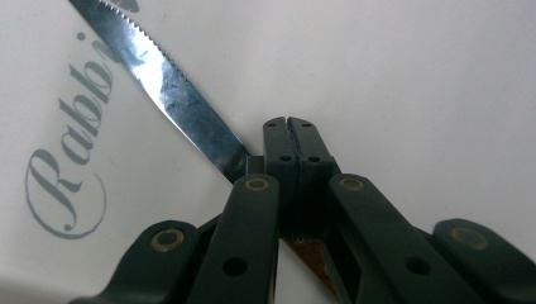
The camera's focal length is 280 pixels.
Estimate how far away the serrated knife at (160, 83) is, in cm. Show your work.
Actual size ~ 1.5 cm
Edge pixels: (149, 93), (178, 68)
Size in pixels = sqrt((178 - 149)**2 + (93 - 68)**2) = 38 px
Depth = focal length * actual size / size in pixels = 280 * 1.5 / 38 = 11.1 cm
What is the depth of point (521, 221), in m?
0.123
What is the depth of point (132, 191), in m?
0.109
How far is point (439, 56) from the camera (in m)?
0.116
